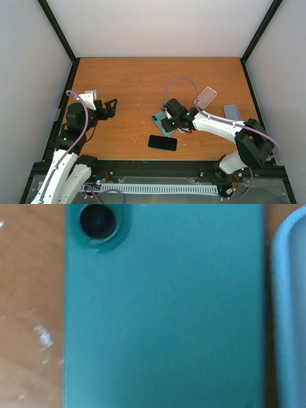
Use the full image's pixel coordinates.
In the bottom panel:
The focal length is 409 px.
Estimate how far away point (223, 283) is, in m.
0.145
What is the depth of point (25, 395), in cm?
15.9
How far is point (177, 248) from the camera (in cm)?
14.8
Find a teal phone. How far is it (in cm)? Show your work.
Pixel: (165, 334)
Edge pixels: (64, 338), (266, 341)
Apparent size = sqrt((266 - 64)^2 + (341 - 338)^2) = 202 px
Real size: about 7.2 cm
Depth = focal length * real size / apparent size = 409 * 7.2 / 202 = 14.6 cm
